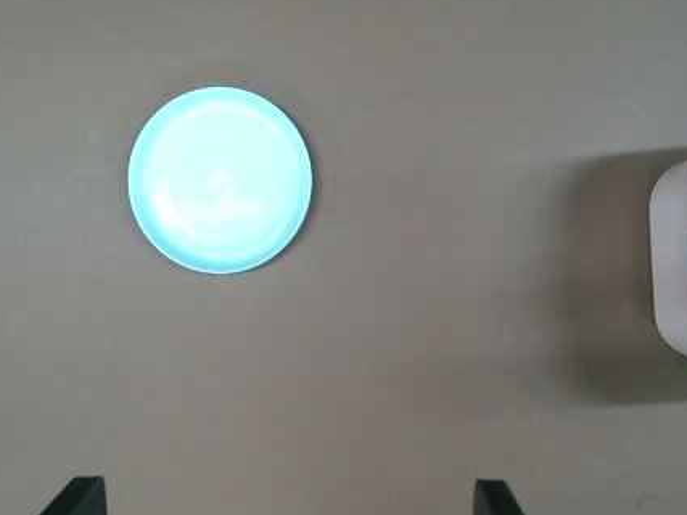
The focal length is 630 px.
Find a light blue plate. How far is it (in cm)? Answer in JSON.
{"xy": [221, 174], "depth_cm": 63.4}
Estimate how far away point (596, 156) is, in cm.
62.9
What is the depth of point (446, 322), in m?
0.644
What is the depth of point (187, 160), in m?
0.633
